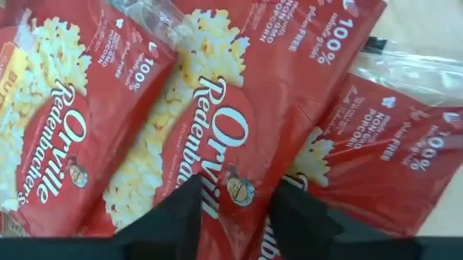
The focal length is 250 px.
For the TCP to reach the packet at pixel (267,51), what translation is needed in the TCP frame? No need to be exact. Spell it out. Right by one centimetre, then up by five centimetres, then back by zero centimetres
